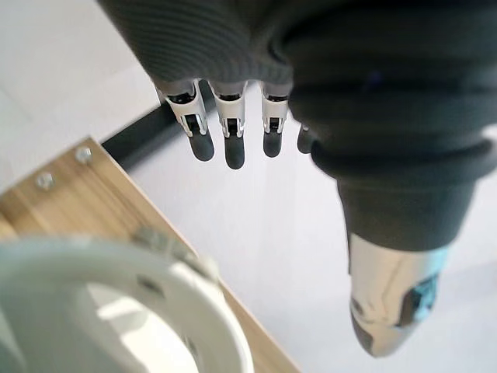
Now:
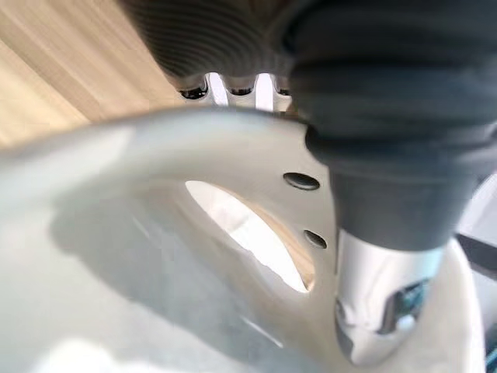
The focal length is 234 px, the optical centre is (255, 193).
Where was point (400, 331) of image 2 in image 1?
on the gripper
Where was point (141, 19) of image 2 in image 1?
on the gripper
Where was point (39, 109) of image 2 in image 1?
out of view
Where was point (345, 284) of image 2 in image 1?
on the gripper
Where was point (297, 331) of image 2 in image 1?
out of view
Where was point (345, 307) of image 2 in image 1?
on the gripper
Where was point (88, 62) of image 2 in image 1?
out of view
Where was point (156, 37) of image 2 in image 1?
on the gripper
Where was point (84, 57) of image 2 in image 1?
out of view
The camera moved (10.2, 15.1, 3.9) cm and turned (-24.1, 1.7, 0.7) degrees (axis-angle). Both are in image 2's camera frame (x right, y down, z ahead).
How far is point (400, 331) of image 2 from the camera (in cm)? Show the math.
Match in image 1: it moves with the camera, so can't triangulate
Depth ≈ 6.1 cm
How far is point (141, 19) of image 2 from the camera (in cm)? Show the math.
Match in image 1: it moves with the camera, so can't triangulate
Depth ≈ 5.9 cm
